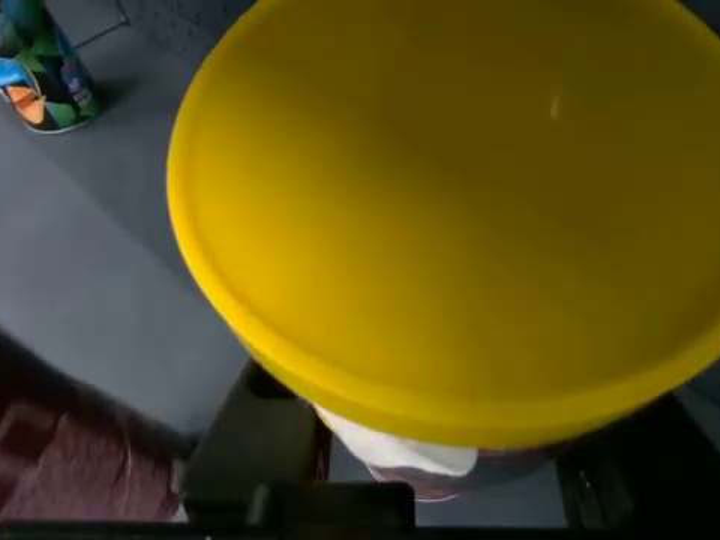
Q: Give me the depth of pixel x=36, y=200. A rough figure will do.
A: 39 centimetres
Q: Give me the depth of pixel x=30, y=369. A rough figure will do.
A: 31 centimetres
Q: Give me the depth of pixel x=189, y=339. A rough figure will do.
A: 31 centimetres
